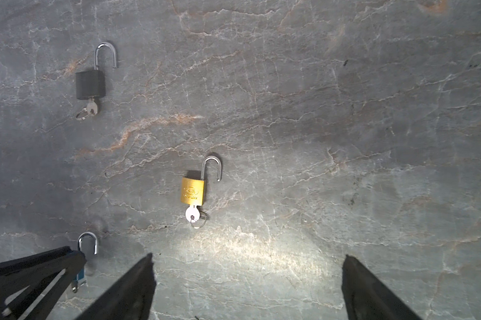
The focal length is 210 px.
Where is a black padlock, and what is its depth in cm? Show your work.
Pixel: (89, 79)
Endpoints: (75, 73), (105, 86)
Span in the image = √((105 − 75)² + (86 − 73)²) = 33 px
Physical span ≈ 3.7 cm
Depth = focal length × physical span ÷ span in the image = 210 × 3.7 ÷ 33 = 23.5 cm
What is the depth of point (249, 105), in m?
0.209
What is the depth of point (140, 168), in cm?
24.0
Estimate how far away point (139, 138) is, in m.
0.240
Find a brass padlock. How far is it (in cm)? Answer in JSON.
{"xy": [192, 187], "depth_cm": 21.4}
